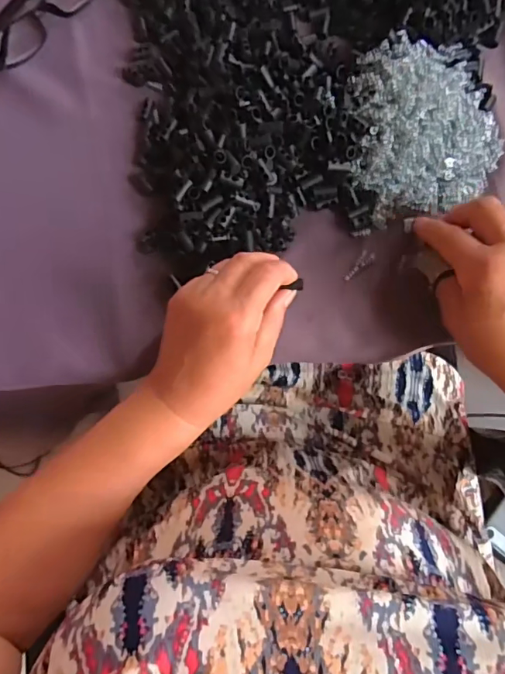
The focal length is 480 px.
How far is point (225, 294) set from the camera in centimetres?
31.3

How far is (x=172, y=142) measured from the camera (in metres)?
0.382

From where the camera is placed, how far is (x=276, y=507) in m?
0.326

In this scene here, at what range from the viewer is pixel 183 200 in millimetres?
369

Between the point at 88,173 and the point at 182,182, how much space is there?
9.0cm

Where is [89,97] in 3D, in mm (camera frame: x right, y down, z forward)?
(-140, -204, 416)

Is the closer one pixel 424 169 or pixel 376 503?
pixel 376 503

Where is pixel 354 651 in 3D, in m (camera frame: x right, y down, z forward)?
(0.046, 0.141, 0.213)

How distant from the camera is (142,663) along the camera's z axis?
199 millimetres

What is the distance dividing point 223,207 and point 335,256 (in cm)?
9.5

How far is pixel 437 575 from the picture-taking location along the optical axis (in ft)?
0.993

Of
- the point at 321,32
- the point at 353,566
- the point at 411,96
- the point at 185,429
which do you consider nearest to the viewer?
the point at 353,566

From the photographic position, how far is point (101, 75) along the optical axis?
1.370 feet

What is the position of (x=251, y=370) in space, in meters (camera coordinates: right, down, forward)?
(-0.001, 0.023, 0.331)

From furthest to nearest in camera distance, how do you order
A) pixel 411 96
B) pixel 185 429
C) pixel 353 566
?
pixel 411 96 > pixel 185 429 > pixel 353 566

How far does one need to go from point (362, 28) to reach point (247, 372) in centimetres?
30.3

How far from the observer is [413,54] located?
0.377 meters

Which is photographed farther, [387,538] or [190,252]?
[190,252]

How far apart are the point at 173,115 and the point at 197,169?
0.057 meters

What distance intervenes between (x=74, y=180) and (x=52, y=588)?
308 millimetres

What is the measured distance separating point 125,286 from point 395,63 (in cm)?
26.7

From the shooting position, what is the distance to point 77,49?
0.423 meters

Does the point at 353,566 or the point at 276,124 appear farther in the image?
the point at 276,124
